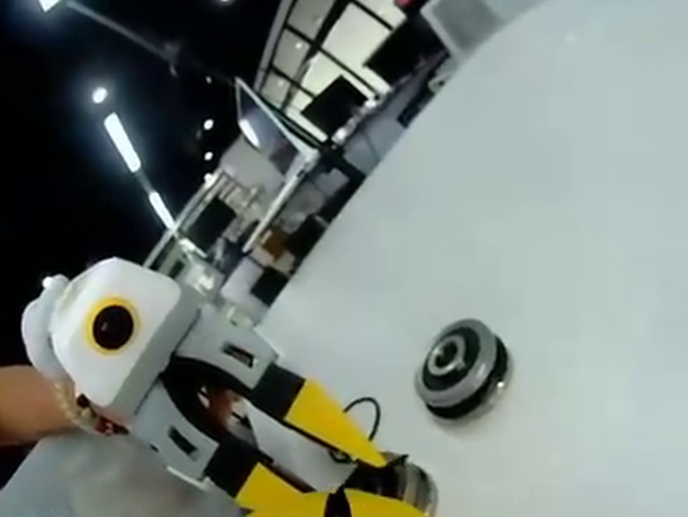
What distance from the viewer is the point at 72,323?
0.430 feet

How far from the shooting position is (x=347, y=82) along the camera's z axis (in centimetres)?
266.4

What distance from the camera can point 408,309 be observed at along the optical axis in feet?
0.79

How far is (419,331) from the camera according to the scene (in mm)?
213

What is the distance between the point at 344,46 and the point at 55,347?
400.8cm

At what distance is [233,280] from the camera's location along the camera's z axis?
381.3cm

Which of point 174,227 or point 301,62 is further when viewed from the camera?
point 174,227

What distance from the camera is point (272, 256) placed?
4102mm

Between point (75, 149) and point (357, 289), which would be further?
point (75, 149)

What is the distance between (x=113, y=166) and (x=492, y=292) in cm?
399.7

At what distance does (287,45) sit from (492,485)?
4504mm

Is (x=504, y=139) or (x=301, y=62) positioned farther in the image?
(x=301, y=62)

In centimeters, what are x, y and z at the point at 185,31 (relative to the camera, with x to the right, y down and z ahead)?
(-139.6, -214.0, 259.7)

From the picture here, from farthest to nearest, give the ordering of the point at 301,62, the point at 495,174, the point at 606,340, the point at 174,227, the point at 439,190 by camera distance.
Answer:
the point at 174,227 → the point at 301,62 → the point at 439,190 → the point at 495,174 → the point at 606,340

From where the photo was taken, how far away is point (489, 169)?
290mm

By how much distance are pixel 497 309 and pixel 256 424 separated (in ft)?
0.85

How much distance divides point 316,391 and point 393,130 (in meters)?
2.11

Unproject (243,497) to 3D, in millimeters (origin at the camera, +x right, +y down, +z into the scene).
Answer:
(-41, 96, 119)

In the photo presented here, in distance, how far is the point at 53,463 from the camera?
0.19 meters

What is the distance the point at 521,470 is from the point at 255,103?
780mm

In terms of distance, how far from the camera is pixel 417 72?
1988 mm

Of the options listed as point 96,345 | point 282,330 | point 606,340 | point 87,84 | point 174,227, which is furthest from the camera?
point 174,227

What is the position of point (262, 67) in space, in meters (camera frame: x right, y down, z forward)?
(-0.992, -2.441, 4.015)
